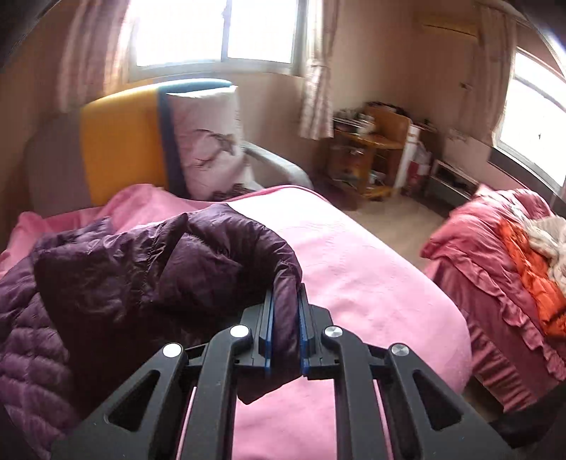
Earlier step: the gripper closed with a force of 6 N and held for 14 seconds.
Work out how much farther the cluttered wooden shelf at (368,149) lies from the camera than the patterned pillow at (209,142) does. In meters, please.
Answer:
0.60
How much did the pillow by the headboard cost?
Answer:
Can't tell from the photo
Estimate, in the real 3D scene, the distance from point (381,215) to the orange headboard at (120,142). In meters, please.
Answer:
1.82
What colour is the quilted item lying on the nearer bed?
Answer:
Dark purple
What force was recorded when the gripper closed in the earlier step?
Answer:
The gripper closed with a force of 6 N.
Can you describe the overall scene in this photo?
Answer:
It shows a bedroom with a bed in the foreground and another bed with bunched-up covers on the right. A dark gripper is in front, with a dark quilted item draped by it, and there are curtained windows and some wooden furniture further back.
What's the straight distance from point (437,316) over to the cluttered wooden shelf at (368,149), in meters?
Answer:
1.46
